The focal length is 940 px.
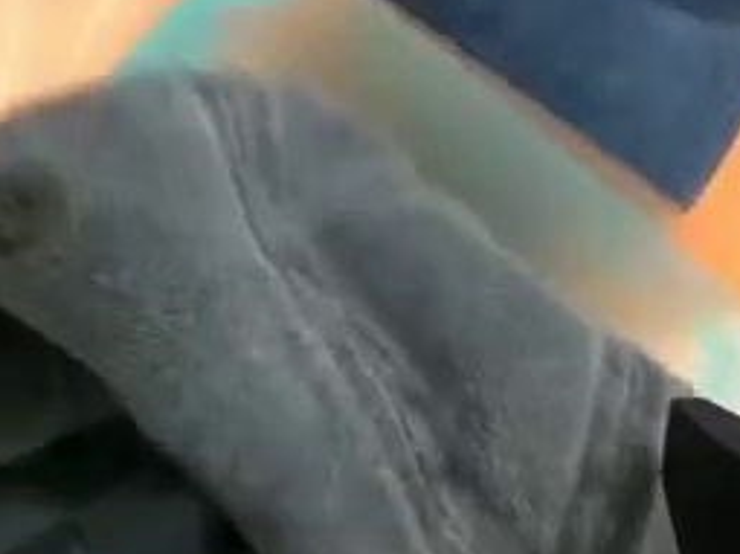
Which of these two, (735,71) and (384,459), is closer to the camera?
(384,459)

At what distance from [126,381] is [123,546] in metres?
0.023

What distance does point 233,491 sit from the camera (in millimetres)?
85

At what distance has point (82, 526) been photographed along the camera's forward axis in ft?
0.240

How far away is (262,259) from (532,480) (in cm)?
3.7

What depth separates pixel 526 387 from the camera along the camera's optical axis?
0.336 ft

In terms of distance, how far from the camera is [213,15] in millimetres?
246

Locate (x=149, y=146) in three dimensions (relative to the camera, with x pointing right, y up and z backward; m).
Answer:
(-0.024, 0.014, -0.100)

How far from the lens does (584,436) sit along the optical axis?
0.103m

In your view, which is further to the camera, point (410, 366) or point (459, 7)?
point (459, 7)

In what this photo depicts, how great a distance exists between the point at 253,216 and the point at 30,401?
33mm

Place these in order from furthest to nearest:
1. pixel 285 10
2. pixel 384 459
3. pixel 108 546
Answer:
pixel 285 10 → pixel 384 459 → pixel 108 546

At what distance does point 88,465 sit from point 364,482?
0.109 feet

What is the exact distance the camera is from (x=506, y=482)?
3.86 inches

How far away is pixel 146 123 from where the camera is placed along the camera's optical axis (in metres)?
0.102

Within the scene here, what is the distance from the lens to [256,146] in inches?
4.20

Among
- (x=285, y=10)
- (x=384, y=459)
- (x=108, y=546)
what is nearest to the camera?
(x=108, y=546)

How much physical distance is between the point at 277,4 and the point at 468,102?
5.9cm

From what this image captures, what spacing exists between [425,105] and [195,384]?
178mm

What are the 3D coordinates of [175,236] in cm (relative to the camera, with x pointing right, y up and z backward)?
(-2.0, 0.4, -9.6)

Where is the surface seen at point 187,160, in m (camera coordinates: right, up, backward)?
(-0.020, 0.012, -0.101)

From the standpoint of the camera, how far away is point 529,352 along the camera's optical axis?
0.104 meters

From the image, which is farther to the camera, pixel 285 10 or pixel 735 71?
pixel 735 71
